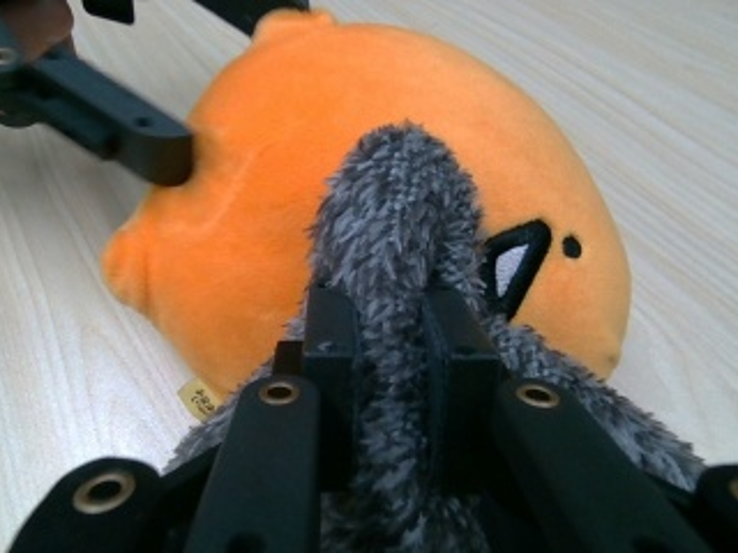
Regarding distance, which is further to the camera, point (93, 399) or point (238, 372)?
point (93, 399)

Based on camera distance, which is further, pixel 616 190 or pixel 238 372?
pixel 616 190

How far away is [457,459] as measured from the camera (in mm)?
75

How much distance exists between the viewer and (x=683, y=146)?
0.869 ft

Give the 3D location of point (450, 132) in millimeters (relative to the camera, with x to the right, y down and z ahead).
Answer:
(18, -31, 111)

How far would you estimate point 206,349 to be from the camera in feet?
0.41

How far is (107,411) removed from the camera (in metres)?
0.18

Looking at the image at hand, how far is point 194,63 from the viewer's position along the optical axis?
0.995ft

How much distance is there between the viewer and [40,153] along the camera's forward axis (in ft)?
0.83

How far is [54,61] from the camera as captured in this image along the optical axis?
11.1 centimetres

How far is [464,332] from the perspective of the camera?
77 millimetres

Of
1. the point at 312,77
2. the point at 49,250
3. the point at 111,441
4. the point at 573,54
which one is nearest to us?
the point at 312,77

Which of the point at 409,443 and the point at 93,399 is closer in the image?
the point at 409,443

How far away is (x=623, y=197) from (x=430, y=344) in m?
0.20

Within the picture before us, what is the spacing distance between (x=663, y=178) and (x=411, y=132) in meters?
0.20

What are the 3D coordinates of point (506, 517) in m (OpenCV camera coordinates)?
(0.018, 0.031, 0.066)

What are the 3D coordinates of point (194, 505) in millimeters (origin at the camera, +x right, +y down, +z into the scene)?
(-23, 30, 63)

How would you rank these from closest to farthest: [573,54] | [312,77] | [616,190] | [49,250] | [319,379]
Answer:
[319,379] < [312,77] < [49,250] < [616,190] < [573,54]

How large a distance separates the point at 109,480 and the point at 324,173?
0.261ft

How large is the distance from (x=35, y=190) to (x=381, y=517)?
250mm

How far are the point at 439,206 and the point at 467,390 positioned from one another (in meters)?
0.04

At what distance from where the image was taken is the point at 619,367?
0.634 ft

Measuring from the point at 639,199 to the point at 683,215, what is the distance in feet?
0.06
